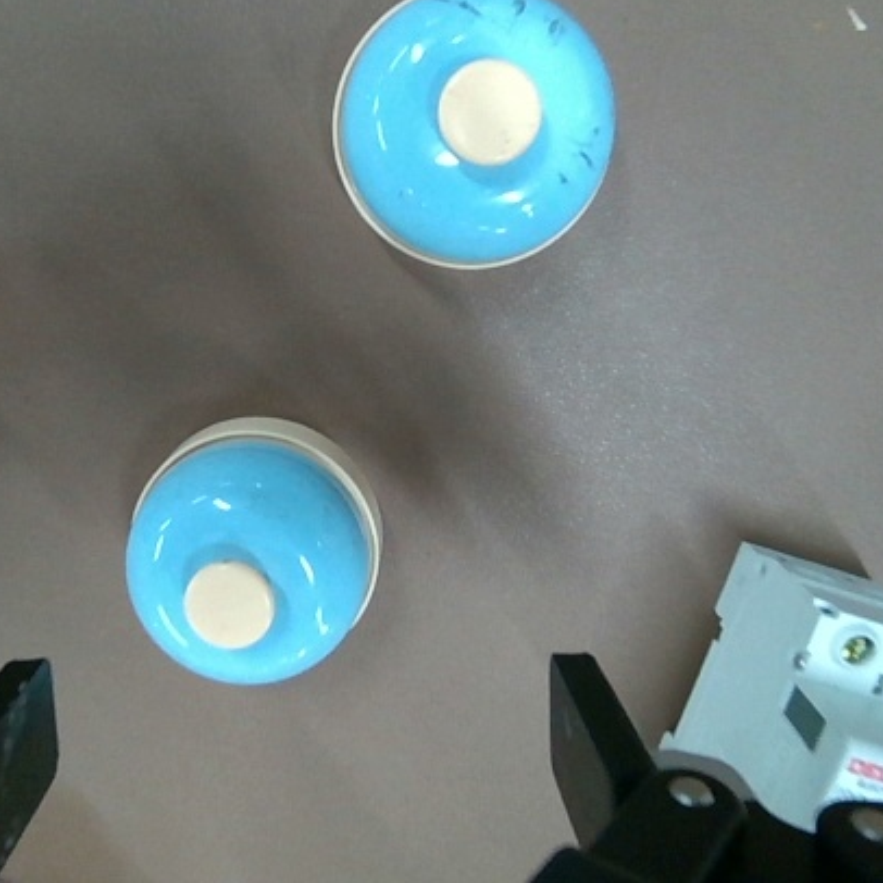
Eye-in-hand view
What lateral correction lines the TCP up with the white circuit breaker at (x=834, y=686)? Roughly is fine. Maybe 11 centimeters to the right.
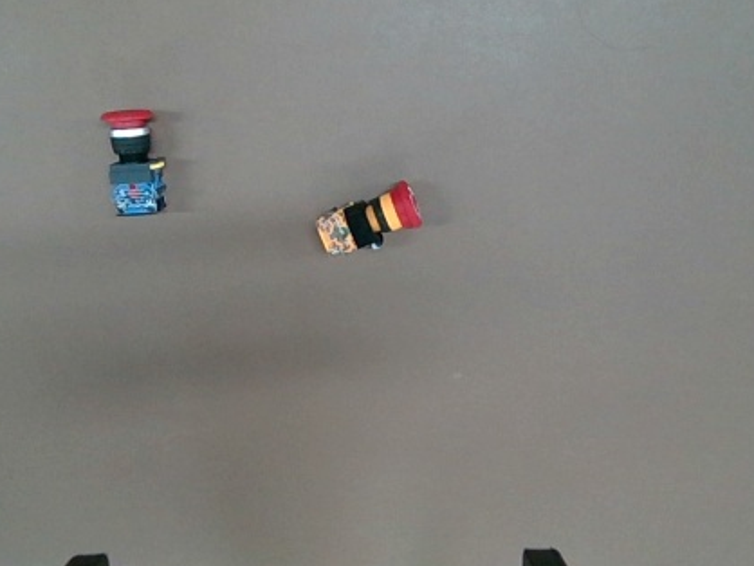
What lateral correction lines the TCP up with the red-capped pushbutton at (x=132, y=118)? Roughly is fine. Maybe 16 centimeters to the left.
